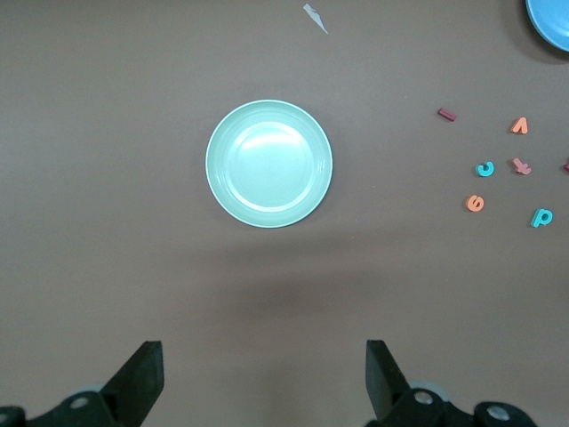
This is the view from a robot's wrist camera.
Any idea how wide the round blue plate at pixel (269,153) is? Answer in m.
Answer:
About 0.198 m, judging by the image.
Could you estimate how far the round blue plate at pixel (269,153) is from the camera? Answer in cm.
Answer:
Its depth is about 55.1 cm.
